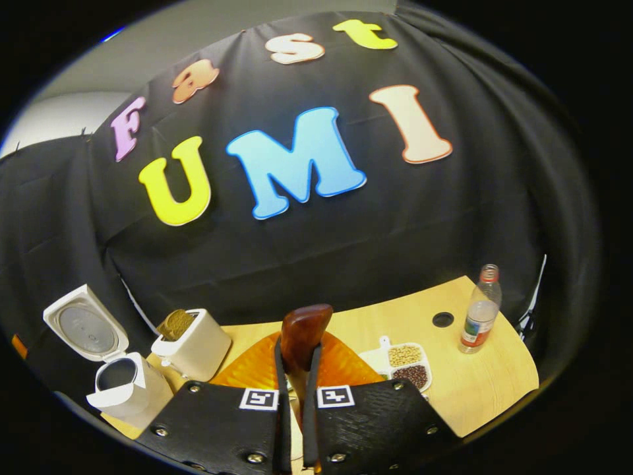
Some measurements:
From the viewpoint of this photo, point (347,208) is 0.61 m away.
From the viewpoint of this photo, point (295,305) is 0.71 m away.
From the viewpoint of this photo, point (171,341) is 0.38 m away.
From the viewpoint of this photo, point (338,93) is 0.50 m away.
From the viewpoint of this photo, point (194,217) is 0.63 m away.
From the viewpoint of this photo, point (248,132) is 0.55 m away.
